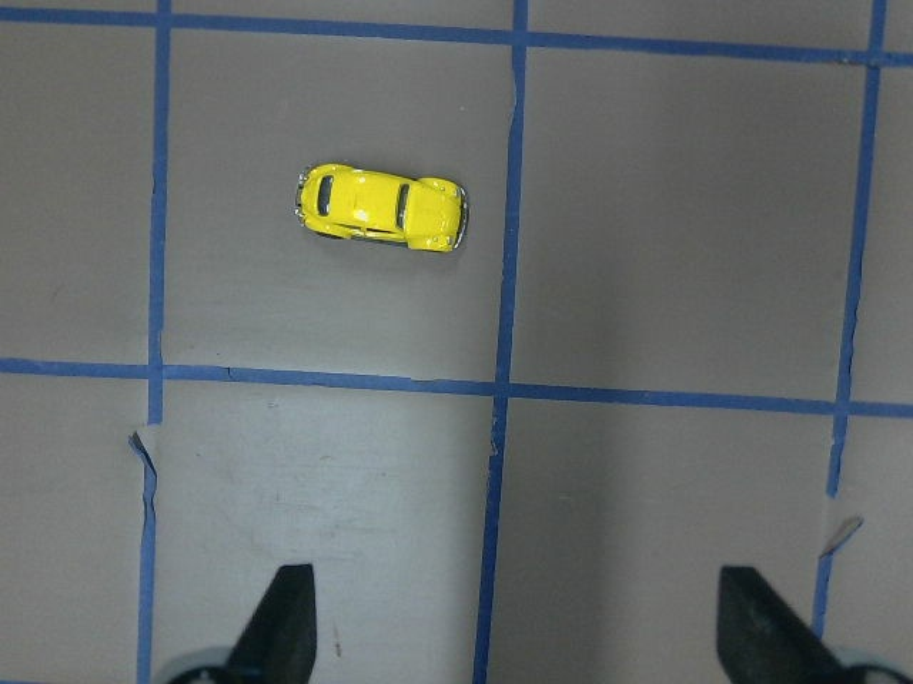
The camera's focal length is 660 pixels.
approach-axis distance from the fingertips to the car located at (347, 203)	28.1 centimeters
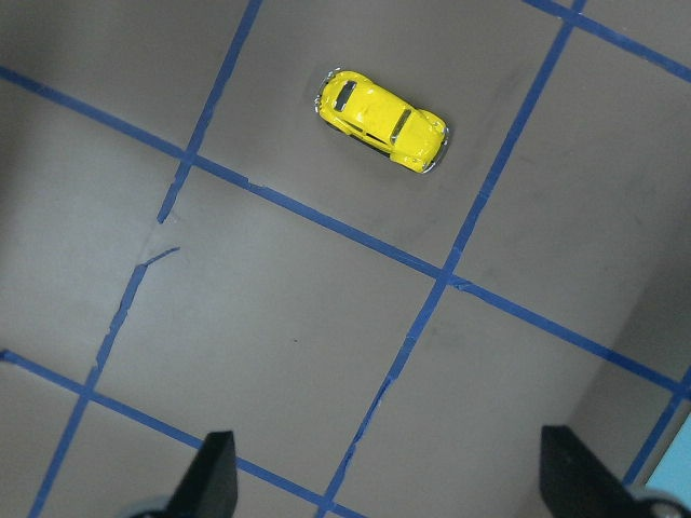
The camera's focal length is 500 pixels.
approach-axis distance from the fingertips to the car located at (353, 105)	25.2 centimeters
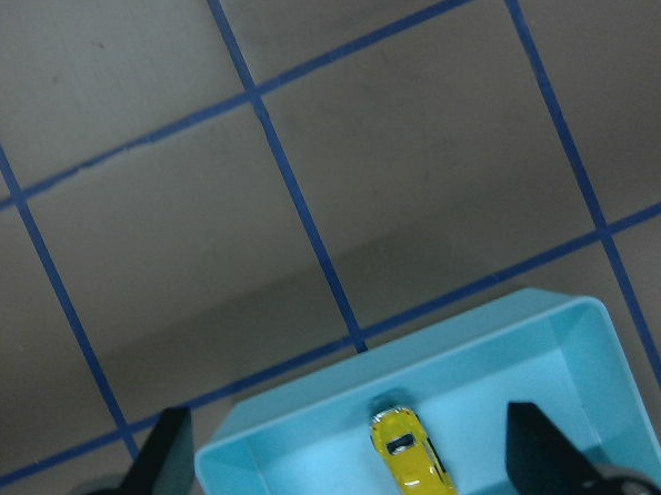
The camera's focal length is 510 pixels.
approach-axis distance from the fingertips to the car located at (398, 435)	27.6 centimeters
